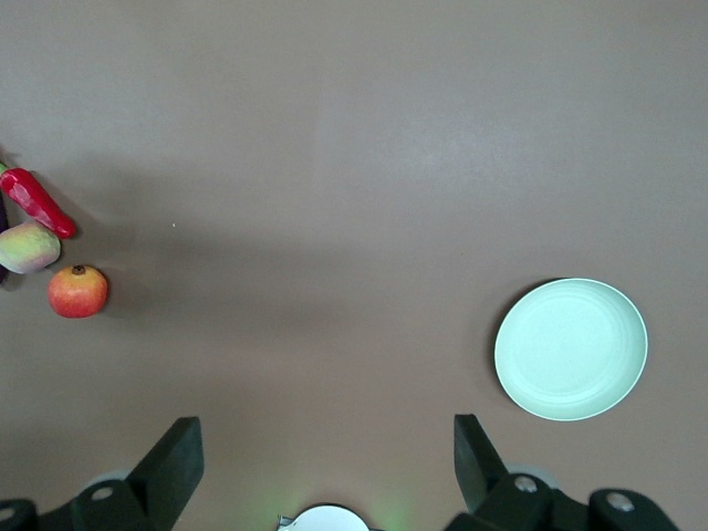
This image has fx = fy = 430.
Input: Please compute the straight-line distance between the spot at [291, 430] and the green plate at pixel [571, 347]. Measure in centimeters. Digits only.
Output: 46.0
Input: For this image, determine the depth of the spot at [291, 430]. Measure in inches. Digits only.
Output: 27.6
